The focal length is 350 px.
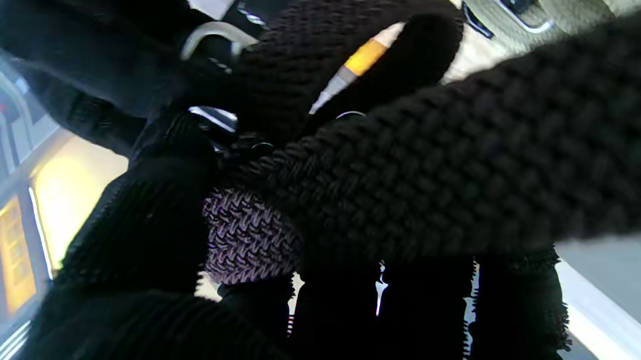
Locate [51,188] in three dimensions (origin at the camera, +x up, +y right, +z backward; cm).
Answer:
(-1.6, -50.2, -66.8)

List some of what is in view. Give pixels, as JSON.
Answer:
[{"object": "dark braided belt", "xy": [417, 151]}]

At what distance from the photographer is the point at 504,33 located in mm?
240

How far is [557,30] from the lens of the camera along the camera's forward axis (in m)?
0.210

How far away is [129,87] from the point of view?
10.4cm

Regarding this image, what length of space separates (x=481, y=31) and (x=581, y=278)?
0.279 meters

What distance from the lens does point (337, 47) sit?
0.097 m

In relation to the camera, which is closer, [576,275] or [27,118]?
[576,275]

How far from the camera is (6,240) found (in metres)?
0.658

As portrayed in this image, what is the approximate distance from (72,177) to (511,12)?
73.0cm

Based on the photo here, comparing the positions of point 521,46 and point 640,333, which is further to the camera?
point 640,333

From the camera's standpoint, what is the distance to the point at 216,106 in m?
0.109

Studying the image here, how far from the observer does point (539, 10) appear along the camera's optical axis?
20.8cm

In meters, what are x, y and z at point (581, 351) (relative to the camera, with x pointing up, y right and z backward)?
(-0.166, 0.253, -0.334)

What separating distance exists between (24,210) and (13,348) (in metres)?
0.249

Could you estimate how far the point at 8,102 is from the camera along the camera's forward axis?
823 mm

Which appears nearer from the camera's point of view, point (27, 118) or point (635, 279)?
point (635, 279)

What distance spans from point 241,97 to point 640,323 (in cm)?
43.4
